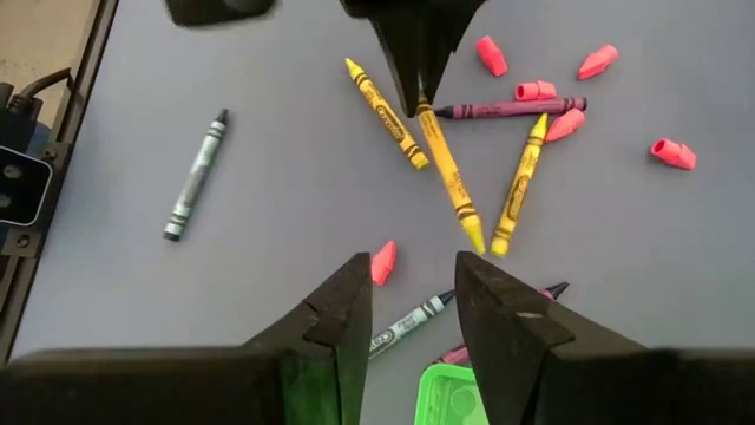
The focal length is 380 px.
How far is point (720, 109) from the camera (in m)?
0.226
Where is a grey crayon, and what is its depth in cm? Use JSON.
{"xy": [194, 175], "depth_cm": 24.9}
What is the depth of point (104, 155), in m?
0.263
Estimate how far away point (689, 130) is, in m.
0.225
